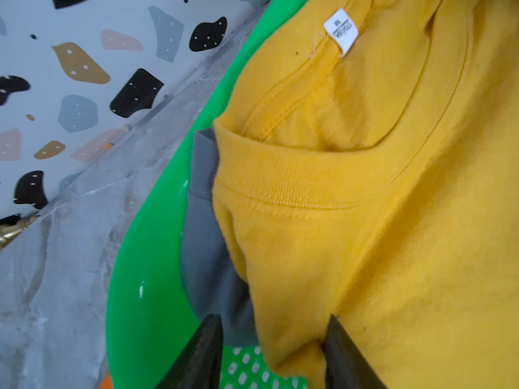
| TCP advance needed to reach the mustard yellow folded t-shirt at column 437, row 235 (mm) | 19 |
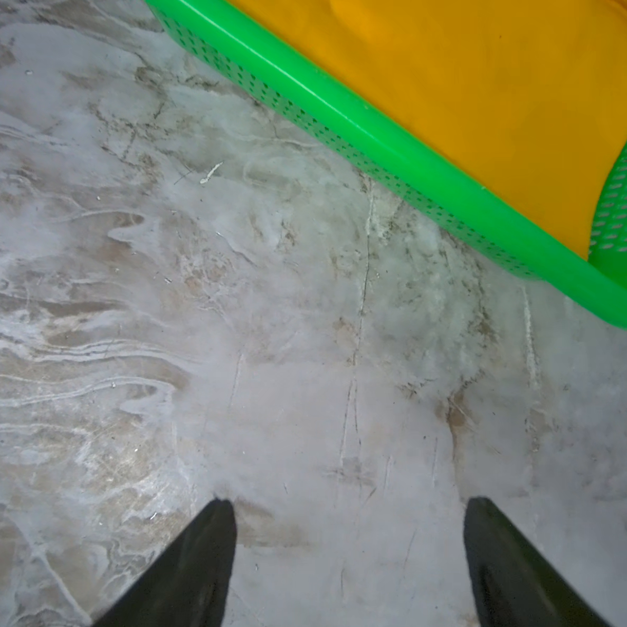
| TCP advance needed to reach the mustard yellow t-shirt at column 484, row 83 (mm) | 152 |
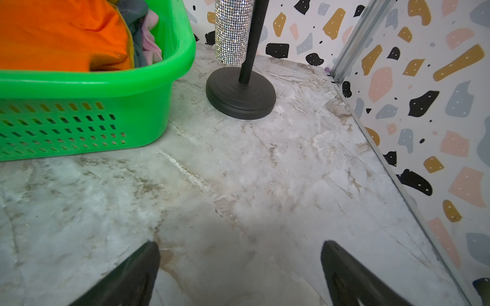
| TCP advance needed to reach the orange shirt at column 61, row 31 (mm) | 131 |
